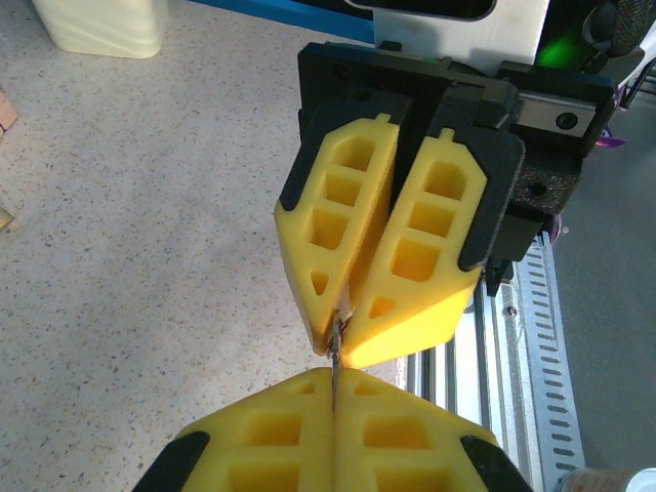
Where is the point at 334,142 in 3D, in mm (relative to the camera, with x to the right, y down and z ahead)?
(2, -29, 114)

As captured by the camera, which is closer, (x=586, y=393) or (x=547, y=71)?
(x=547, y=71)

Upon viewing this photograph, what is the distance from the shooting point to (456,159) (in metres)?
0.10

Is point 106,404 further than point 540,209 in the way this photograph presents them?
Yes

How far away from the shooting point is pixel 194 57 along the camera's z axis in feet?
1.59

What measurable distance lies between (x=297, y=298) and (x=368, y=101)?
0.208 ft

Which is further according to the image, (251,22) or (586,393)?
(251,22)

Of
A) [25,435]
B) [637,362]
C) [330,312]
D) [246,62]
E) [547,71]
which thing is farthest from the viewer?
[246,62]

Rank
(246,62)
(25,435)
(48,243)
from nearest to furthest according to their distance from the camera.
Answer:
(25,435) → (48,243) → (246,62)

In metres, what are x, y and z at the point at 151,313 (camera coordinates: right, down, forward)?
(-0.145, 0.055, 0.326)

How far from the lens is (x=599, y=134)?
121 millimetres

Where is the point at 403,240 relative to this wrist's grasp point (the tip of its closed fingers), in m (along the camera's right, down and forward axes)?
(0.018, -0.036, 0.008)

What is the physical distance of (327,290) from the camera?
100 mm

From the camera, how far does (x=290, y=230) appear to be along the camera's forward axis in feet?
0.35

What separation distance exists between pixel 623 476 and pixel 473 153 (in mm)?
288

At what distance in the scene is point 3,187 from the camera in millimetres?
358

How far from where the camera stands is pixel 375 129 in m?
0.11

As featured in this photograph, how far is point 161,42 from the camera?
0.48 m

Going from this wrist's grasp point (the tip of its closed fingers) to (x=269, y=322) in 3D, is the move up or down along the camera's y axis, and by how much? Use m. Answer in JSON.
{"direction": "down", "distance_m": 0.031}

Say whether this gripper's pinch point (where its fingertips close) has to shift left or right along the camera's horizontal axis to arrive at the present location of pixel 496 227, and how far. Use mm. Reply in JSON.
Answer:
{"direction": "right", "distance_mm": 40}

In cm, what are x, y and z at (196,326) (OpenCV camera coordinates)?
(-10.8, 6.6, 32.7)

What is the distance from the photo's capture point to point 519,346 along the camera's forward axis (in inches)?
14.37

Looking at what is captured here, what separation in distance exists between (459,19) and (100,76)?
461 mm

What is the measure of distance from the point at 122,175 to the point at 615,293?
51.6 centimetres

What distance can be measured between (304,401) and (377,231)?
0.06m

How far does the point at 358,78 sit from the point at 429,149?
39mm

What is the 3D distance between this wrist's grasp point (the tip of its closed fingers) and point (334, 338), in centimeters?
1.2
